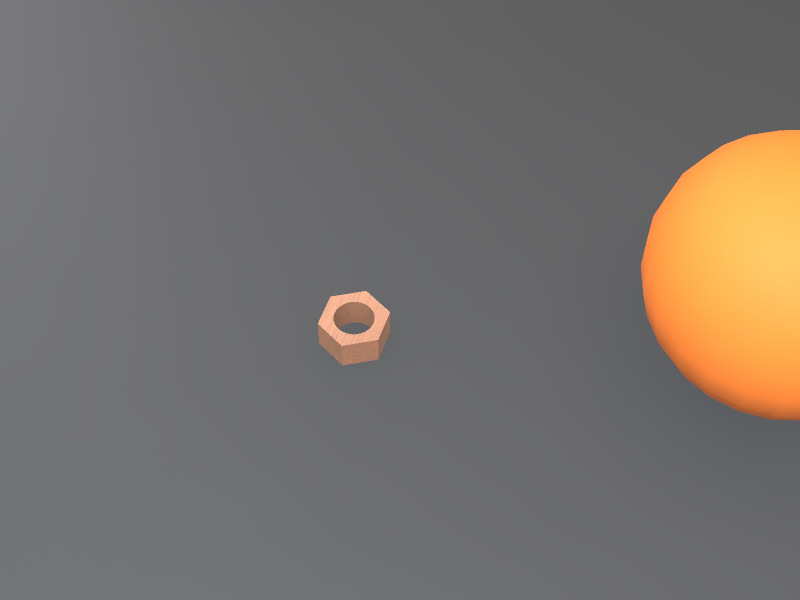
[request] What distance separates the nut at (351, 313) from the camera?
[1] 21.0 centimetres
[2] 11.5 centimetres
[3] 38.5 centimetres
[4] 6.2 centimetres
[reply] [3]
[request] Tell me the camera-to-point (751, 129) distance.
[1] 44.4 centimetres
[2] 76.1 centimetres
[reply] [1]
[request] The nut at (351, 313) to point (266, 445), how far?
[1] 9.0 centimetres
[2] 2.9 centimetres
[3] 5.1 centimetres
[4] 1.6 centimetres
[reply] [3]
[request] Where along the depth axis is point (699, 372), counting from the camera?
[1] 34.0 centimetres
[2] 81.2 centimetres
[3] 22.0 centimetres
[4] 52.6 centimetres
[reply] [1]
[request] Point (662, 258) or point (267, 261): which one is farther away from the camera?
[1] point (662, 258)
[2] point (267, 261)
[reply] [2]
